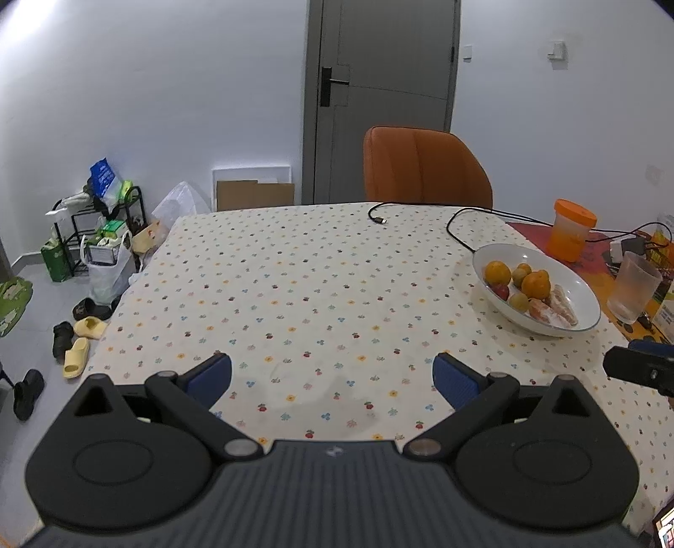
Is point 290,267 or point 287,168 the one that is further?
point 287,168

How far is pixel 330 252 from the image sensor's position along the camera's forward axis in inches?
18.48

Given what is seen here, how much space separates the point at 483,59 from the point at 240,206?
63.42 inches

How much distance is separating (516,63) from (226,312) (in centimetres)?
155.2

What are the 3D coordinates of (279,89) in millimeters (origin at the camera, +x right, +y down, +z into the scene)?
(-300, -1042, 1457)

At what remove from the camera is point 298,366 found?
28.6 cm

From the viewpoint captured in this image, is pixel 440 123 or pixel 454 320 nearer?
pixel 454 320

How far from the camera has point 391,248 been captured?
1.600 ft

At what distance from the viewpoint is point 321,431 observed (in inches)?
9.03

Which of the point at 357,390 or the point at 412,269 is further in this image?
the point at 412,269

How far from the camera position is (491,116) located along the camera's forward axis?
1.288m

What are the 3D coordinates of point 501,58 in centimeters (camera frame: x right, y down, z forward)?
(81.7, -109.6, 108.0)

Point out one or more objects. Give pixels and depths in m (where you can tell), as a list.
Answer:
- orange chair (426, 166): 0.827 m
- white bowl (506, 257)

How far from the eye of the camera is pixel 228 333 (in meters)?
0.315

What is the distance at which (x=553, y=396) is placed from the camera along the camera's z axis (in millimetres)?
70

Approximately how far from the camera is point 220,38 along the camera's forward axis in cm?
122.3

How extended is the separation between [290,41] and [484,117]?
111.1 centimetres

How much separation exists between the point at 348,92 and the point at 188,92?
2.928ft
